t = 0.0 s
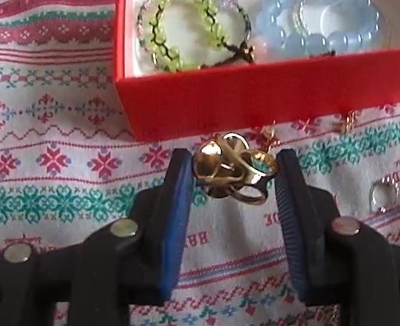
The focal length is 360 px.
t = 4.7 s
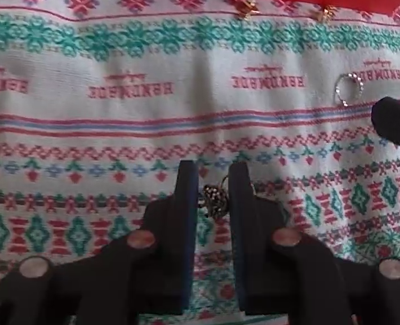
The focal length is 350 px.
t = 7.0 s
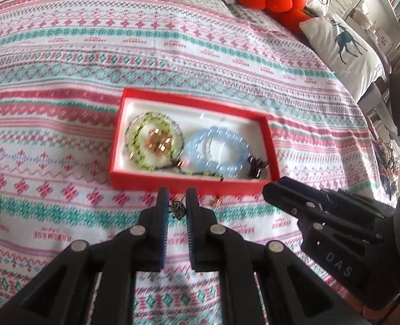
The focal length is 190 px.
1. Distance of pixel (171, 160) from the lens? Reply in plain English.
Roughly 18.0 cm.
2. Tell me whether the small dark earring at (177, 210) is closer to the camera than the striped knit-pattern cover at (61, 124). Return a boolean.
true
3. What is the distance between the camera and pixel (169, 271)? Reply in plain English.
Roughly 17.1 cm.
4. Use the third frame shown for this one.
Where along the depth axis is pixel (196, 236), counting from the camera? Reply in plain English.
Around 7.7 cm.
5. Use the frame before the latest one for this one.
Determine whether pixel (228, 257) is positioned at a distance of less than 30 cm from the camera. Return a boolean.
true
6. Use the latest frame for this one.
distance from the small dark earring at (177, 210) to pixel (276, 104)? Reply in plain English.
The distance is about 30.3 cm.
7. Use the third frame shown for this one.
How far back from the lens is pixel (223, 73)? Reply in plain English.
About 31.7 cm from the camera.
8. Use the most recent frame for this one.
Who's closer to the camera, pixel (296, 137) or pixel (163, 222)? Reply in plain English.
Pixel (163, 222) sits closer.
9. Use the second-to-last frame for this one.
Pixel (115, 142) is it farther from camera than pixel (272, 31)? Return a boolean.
false
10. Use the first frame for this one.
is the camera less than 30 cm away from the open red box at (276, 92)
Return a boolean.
true
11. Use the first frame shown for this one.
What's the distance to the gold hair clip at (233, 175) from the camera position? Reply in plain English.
It's roughly 12.1 cm from the lens.
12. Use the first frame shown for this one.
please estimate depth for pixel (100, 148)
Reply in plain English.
About 18.9 cm from the camera.
